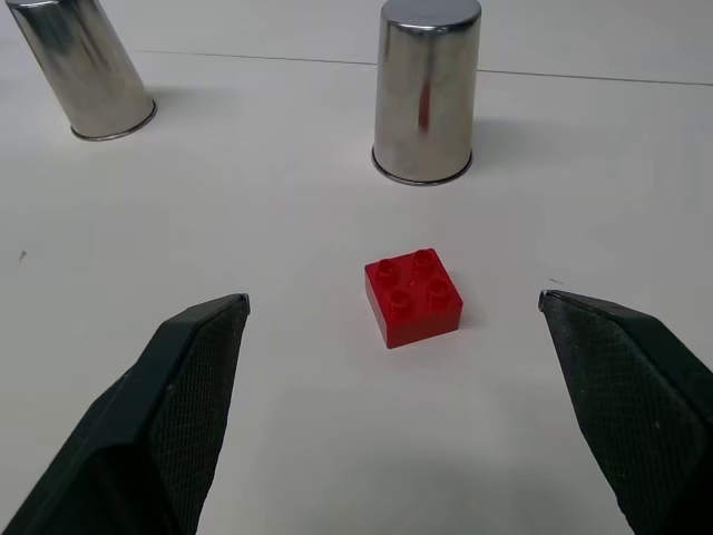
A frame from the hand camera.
Give me the range from the camera to the surface at <397, 282>. [cm] Round it. Spell it out.
eighteen centimetres
Locate the block with one point.
<414, 295>
Please report the distance between the lens and the surface at <109, 97>. [cm] Round it. Spell it out.
twenty-nine centimetres
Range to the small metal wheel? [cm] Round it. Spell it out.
no small metal wheel in view
